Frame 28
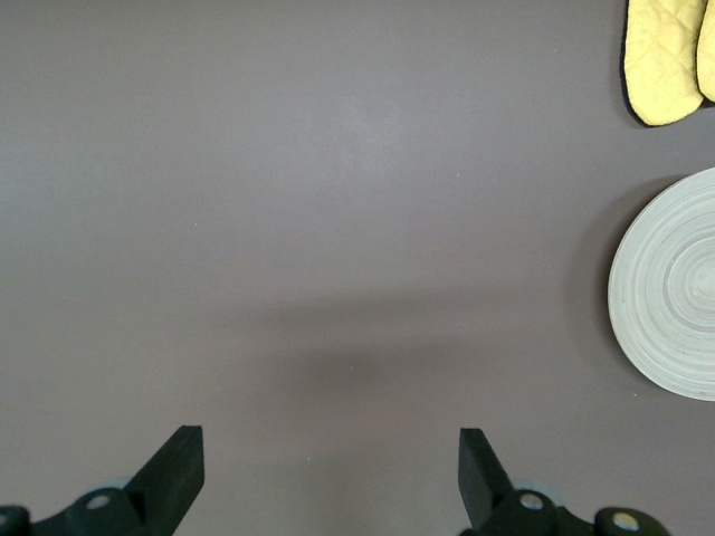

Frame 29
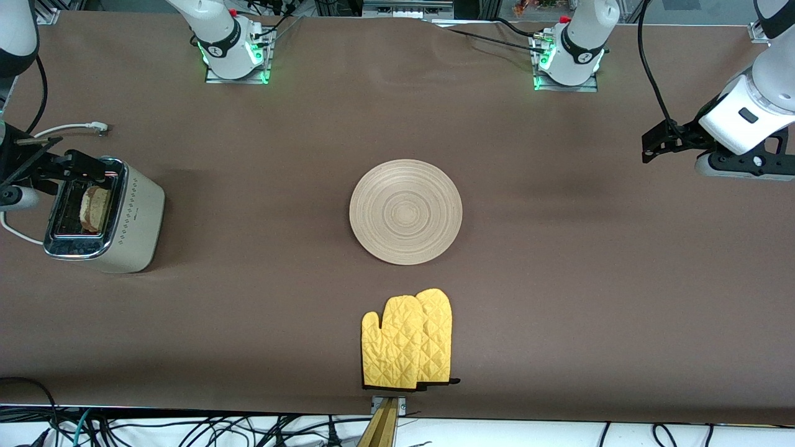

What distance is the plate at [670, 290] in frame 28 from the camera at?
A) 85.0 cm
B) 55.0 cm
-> B
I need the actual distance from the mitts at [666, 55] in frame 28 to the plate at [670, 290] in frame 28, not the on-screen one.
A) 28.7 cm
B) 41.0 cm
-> A
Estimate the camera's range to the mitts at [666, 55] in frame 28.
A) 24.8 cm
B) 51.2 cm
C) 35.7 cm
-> B
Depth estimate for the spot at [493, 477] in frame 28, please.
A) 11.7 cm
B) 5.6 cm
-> A
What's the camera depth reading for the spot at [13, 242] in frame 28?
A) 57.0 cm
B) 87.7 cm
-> A
